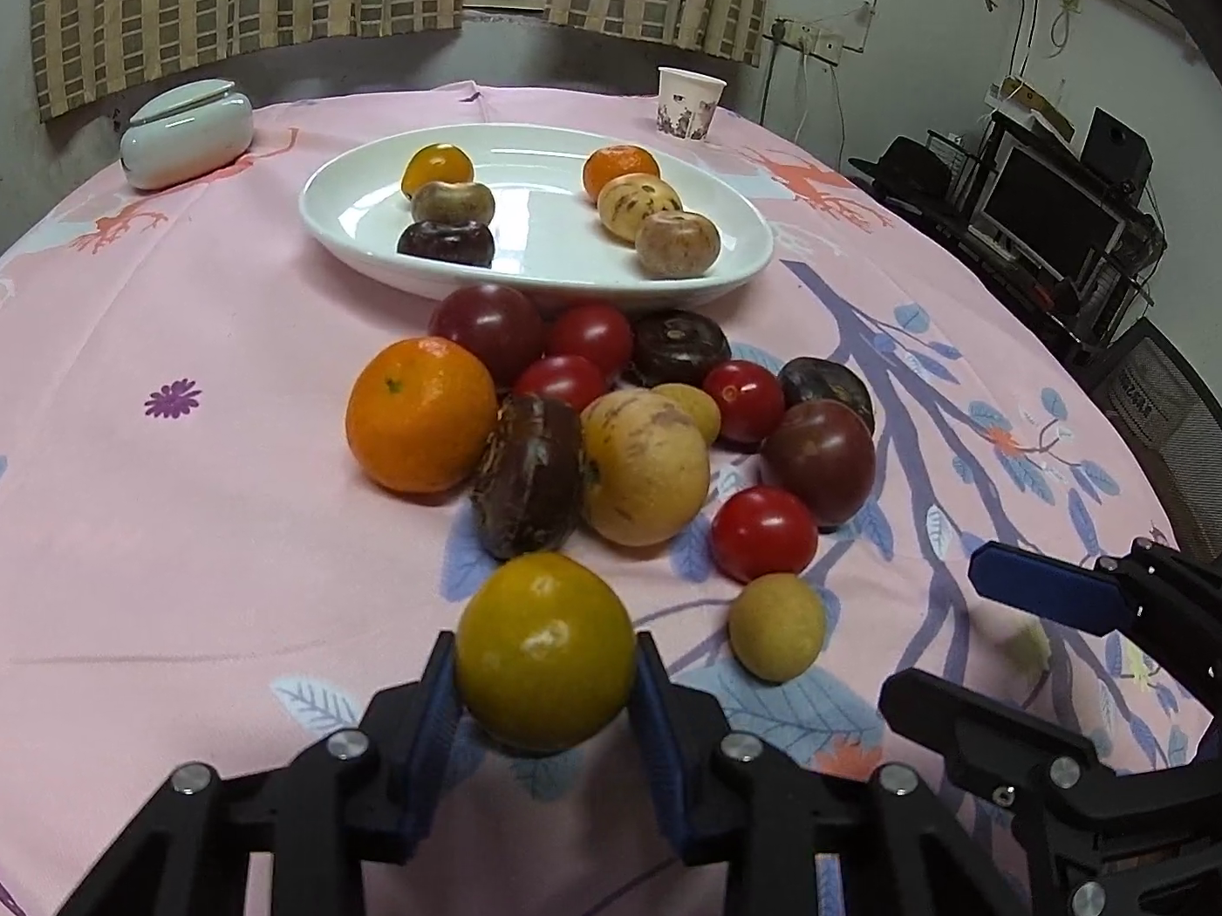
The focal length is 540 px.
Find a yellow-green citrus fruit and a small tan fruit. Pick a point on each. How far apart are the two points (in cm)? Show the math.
Yellow-green citrus fruit: pixel (545, 652), depth ≈ 9.3 cm
Small tan fruit: pixel (776, 628), depth ≈ 11.6 cm
Offset in the image plane ≈ 5.5 cm
Depth offset = 11.6 − 9.3 = 2.3 cm
Distance = √(offset in the image plane² + depth offset²) = √(5.5² + 2.3²) = 6.0 cm
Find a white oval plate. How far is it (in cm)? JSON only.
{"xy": [543, 151], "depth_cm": 32.3}
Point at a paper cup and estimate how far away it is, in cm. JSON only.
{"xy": [689, 103], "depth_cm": 41.5}
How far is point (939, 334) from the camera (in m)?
0.272
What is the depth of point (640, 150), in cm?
26.9
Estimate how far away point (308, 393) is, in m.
0.178
